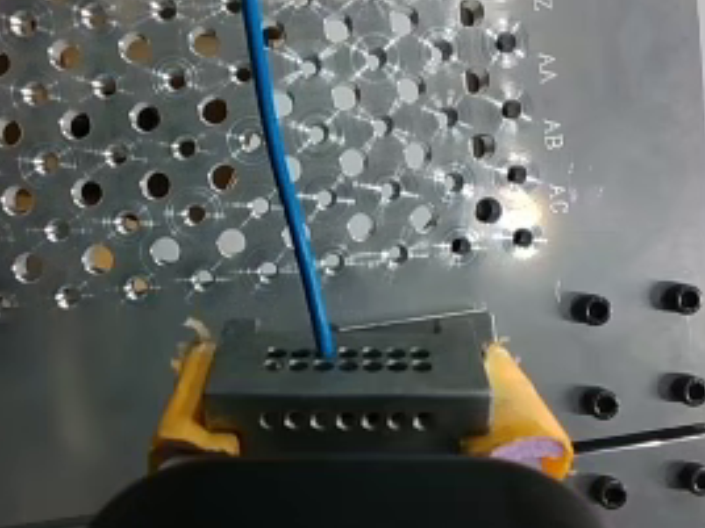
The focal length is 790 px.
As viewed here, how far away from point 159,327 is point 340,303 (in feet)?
0.18

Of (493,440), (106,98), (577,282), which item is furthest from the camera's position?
(577,282)

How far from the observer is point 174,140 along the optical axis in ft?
0.77

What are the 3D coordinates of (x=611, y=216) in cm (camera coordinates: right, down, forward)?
(8.2, -1.5, 25.2)

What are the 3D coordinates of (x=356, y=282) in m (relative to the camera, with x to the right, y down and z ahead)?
(0.001, 0.006, 0.244)

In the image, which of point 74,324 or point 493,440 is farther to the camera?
point 74,324

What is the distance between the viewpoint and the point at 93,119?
231 millimetres

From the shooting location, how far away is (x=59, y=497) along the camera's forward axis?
0.789 feet

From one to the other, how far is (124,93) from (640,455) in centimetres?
19.8

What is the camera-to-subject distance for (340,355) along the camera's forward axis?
120mm

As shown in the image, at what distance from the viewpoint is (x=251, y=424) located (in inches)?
4.39

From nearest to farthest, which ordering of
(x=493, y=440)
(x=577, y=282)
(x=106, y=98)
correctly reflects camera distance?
(x=493, y=440) → (x=106, y=98) → (x=577, y=282)

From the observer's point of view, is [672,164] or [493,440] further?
[672,164]

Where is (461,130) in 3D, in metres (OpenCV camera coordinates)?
(0.033, -0.041, 0.244)

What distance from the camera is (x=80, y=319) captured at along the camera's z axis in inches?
9.30

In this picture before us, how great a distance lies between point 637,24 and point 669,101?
0.03 meters

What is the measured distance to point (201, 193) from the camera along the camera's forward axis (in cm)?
23.7

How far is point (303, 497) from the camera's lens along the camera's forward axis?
0.08 meters

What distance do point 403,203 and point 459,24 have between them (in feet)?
0.18

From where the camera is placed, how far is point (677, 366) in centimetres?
25.9

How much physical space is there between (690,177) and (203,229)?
0.15m

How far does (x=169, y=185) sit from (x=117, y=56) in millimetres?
40
